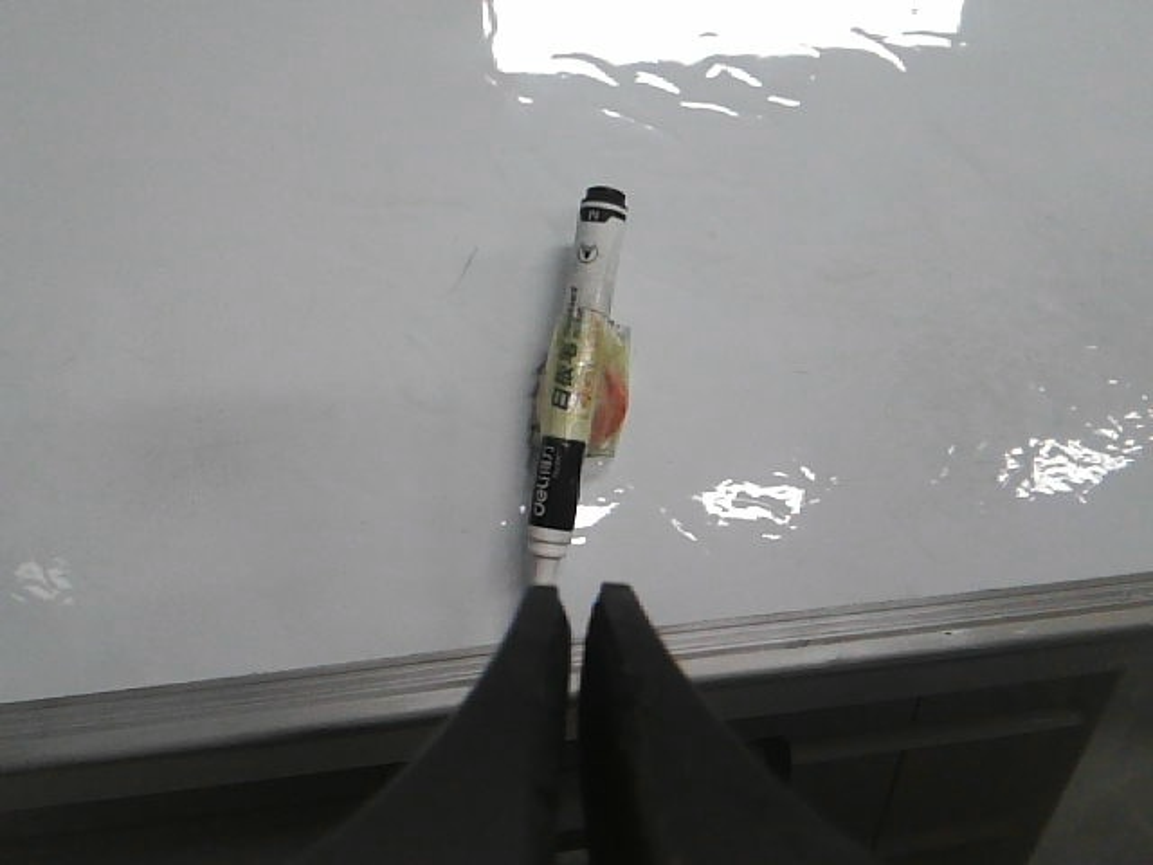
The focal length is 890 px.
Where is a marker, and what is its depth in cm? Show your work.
Location: (570, 382)
Edge pixels: (540, 379), (599, 390)
Span in pixels = sqrt((599 - 540)**2 + (390 - 379)**2) = 60 px
Actual span ~ 1.9 cm
Distance from the camera = focal length * actual span / span in pixels = 890 * 1.9 / 60 = 28.2 cm
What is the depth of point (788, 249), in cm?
31.0
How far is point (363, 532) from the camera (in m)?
0.284
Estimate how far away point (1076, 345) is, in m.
0.322
